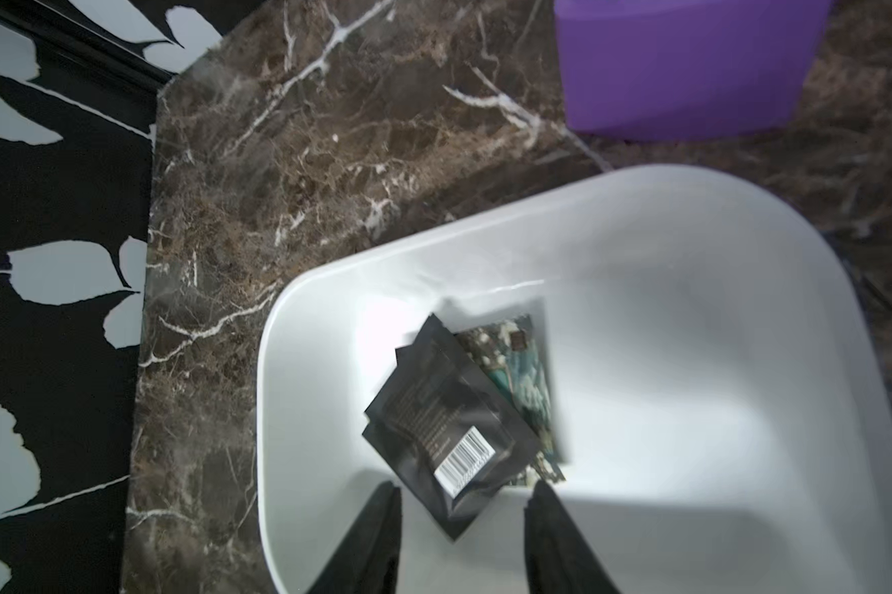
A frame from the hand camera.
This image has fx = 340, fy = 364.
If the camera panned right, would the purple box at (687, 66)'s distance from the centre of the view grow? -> no
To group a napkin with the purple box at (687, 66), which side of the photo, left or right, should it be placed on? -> right
